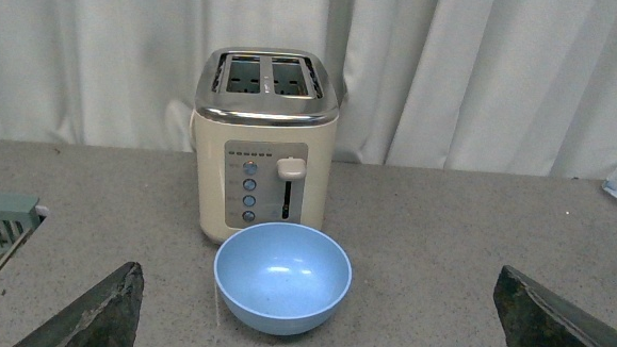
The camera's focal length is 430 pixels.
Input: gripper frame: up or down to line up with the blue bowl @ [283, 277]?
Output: down
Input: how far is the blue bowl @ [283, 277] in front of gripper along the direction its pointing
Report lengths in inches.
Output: 11.5
